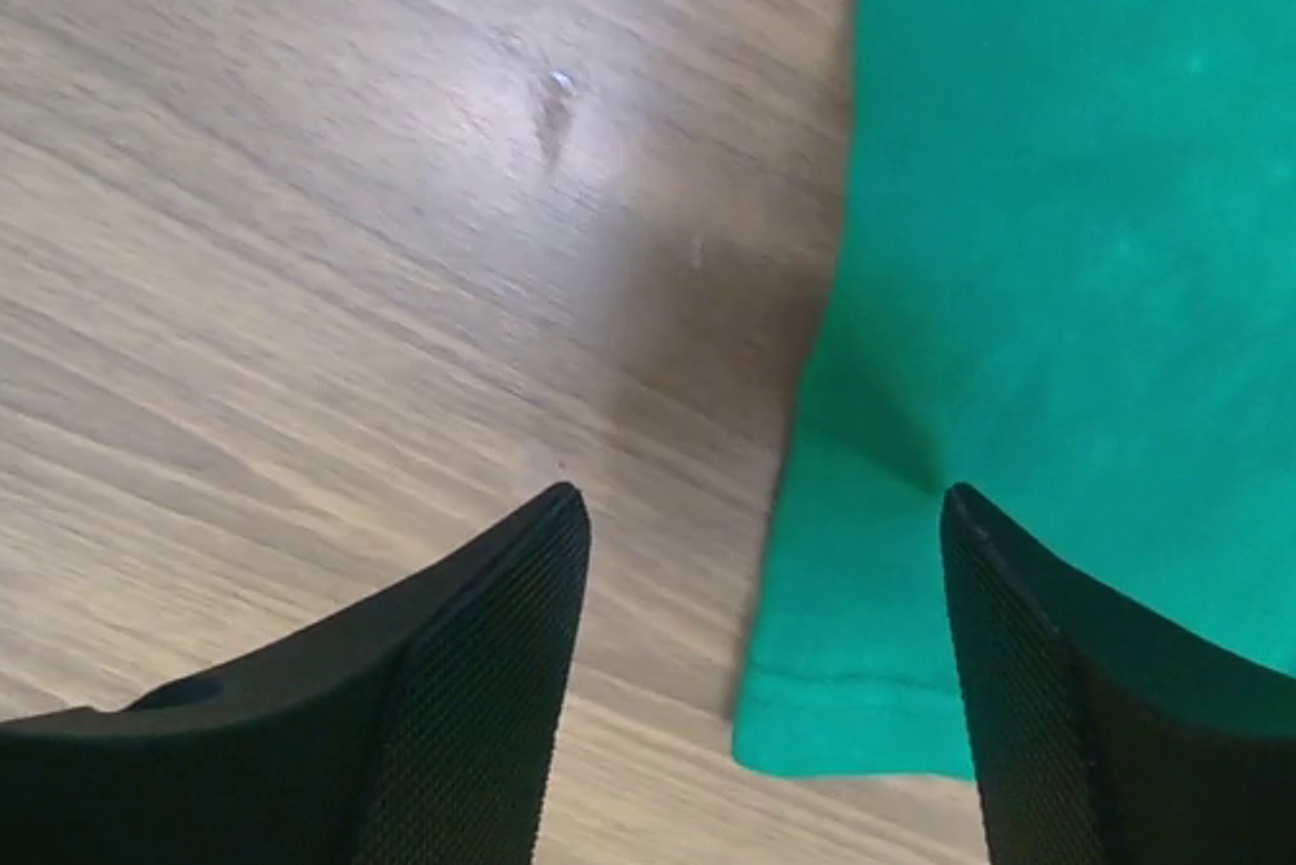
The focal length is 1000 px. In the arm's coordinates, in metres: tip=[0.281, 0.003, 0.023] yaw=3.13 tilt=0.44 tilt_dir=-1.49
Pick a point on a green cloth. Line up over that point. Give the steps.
Green cloth: pixel (1228, 256)
Where the gripper would land: (764, 465)
Offset right in the image ≈ 0.066 m
Offset up in the image ≈ 0.038 m
Image right, in the arm's axes = (cos(yaw), sin(yaw)) = (cos(3.13), sin(3.13)) = (-1.000, 0.012)
Image up, in the arm's axes = (-sin(yaw), cos(yaw)) = (-0.012, -1.000)
Move = offset right × image right + offset up × image up = 0.066 × (-1.000, 0.012) + 0.038 × (-0.012, -1.000) = (-0.066, -0.037) m
Target = tip + move = (0.281, 0.003) + (-0.066, -0.037) = (0.215, -0.034) m
Distance to move = √((-0.066)² + (-0.037)²) = 0.076 m
Already lined up (within 0.02 m)? 0.076 ≥ 0.02, so no
